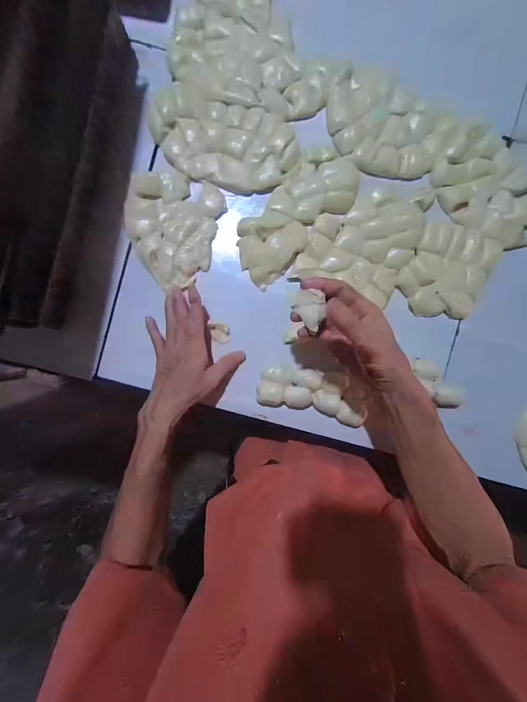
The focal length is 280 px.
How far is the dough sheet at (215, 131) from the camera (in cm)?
39.6
